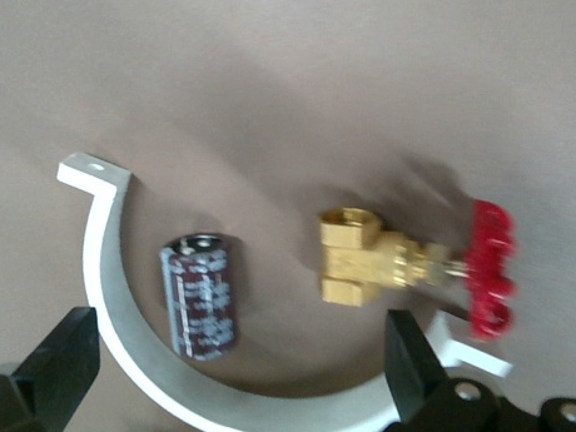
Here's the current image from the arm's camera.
[INFO] sideways offset of the electrolytic capacitor near x=198, y=296 from fingertips: left 0.02 meters
